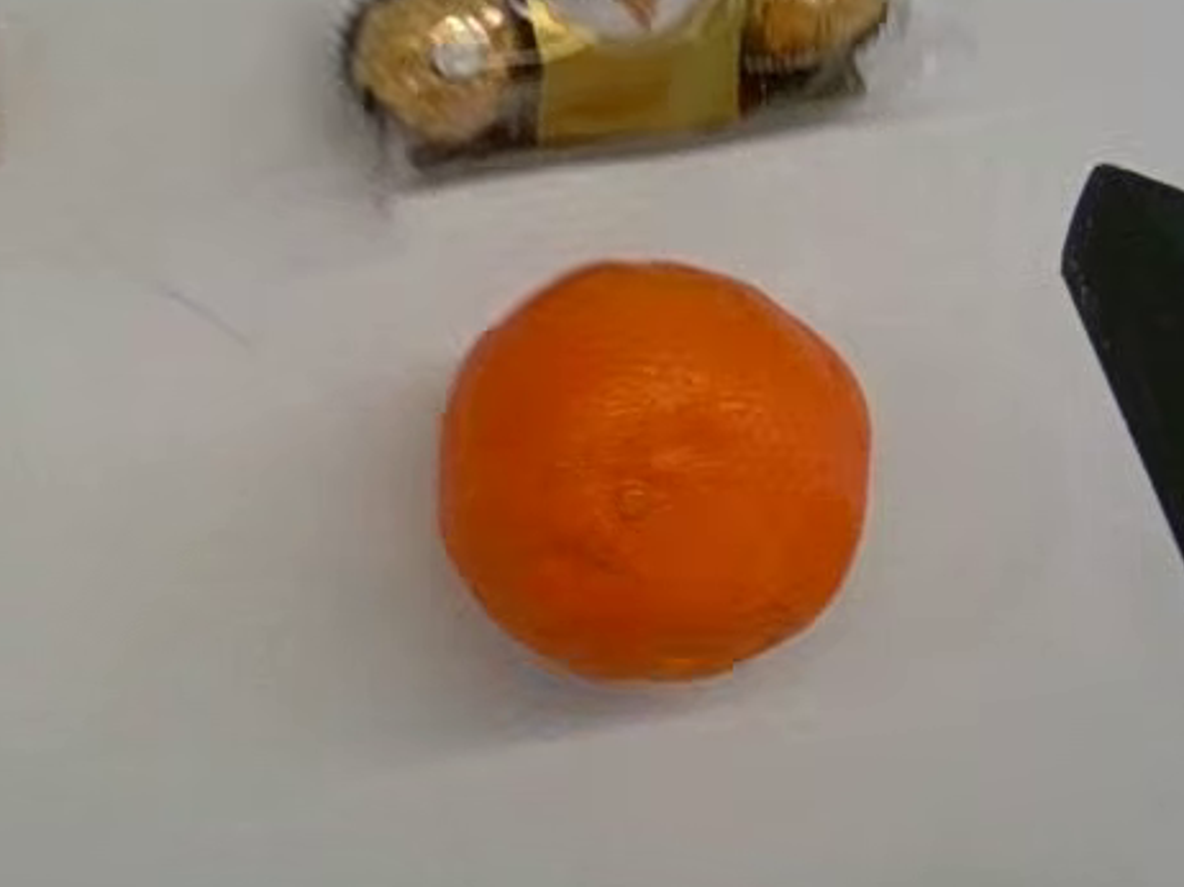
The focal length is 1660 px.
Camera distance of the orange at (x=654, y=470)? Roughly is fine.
10 inches

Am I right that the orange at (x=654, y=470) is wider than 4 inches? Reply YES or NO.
NO

